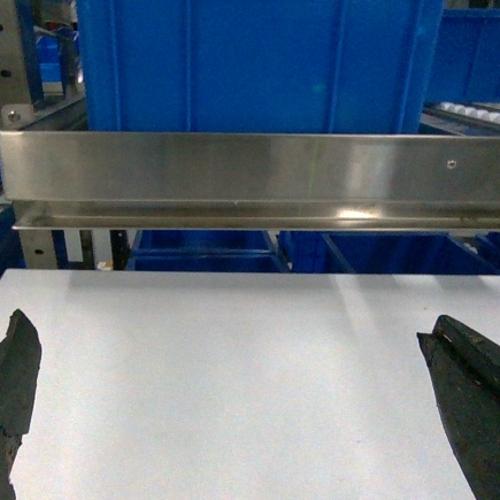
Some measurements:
offset to the large blue plastic bin at (264, 41), gripper frame (inches; positive means right and down and forward):
[+2.3, -0.2, +14.7]
